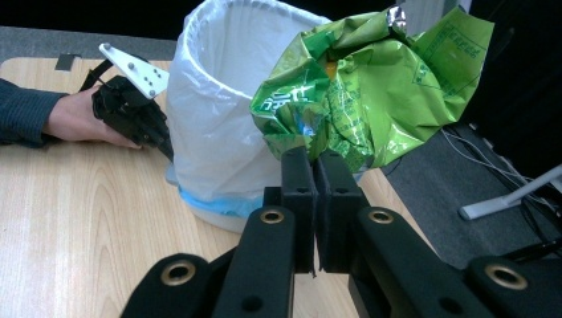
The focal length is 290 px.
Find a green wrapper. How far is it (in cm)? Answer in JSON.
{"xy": [367, 113], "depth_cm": 13.7}
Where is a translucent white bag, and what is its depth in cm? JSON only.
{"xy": [239, 33], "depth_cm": 33.2}
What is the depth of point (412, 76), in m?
0.129
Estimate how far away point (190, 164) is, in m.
0.288
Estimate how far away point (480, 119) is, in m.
1.962
